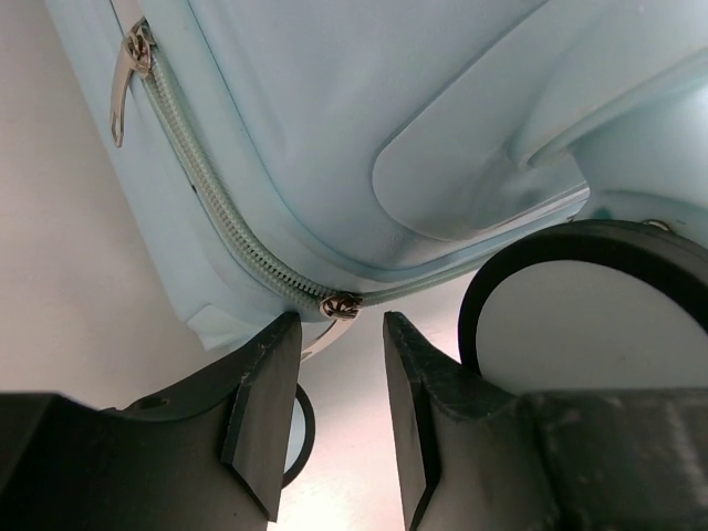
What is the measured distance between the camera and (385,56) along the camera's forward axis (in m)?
0.10

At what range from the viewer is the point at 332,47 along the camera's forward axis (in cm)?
10.4

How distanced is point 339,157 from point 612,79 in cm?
6.4

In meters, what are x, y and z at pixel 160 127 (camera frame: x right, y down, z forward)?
(-0.068, -0.050, 0.149)

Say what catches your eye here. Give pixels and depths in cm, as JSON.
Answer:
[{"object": "silver zipper slider", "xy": [340, 306], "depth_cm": 14.8}]

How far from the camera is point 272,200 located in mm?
131

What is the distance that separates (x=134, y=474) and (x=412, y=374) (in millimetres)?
56

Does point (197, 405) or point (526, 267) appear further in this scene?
point (526, 267)

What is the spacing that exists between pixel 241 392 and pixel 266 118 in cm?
7.8

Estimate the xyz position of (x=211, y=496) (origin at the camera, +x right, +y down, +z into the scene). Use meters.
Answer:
(-0.022, 0.035, 0.066)

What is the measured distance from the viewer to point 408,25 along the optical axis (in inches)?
3.66

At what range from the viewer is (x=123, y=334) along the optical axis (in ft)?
0.70

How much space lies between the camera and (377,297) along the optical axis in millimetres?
154

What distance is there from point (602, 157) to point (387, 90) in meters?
0.05

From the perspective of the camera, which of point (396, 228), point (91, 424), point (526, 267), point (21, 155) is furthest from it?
point (21, 155)

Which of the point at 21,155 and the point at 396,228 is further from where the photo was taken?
the point at 21,155

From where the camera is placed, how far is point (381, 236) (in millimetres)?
135

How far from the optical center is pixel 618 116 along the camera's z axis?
0.09 metres
